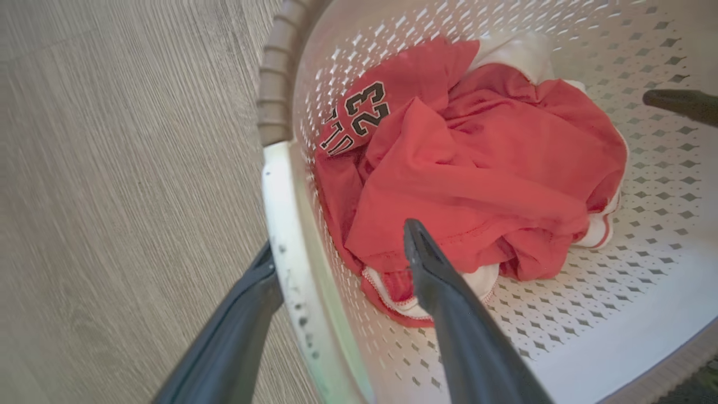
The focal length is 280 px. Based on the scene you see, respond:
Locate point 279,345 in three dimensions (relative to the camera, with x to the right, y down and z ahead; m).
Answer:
(-0.075, 0.149, 0.259)

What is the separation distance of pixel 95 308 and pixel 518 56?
0.418 meters

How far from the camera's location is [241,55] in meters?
0.257

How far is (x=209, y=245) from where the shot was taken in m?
0.243

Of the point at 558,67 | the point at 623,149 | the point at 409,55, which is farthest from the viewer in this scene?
the point at 558,67

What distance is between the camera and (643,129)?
210 millimetres

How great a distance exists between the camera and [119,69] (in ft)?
0.796

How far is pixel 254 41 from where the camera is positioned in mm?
257

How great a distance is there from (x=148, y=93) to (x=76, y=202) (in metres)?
0.121

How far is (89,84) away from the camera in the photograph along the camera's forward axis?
0.788ft

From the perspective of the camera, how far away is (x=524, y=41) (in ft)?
0.685

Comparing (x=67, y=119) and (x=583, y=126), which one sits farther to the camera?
(x=67, y=119)

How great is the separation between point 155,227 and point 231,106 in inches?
5.14

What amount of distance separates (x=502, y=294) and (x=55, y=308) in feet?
1.304

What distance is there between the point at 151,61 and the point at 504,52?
12.13 inches

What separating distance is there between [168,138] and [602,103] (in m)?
0.397

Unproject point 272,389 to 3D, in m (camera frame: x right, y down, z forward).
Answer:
(-0.083, 0.195, 0.261)

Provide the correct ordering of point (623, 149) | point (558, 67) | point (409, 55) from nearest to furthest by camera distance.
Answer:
point (409, 55)
point (623, 149)
point (558, 67)

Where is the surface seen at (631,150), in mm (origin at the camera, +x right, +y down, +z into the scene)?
(232, -34, 220)

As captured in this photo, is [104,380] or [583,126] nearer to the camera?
[583,126]

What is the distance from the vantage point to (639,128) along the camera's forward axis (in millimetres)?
213

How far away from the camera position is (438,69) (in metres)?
0.187

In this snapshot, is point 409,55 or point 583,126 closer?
point 409,55
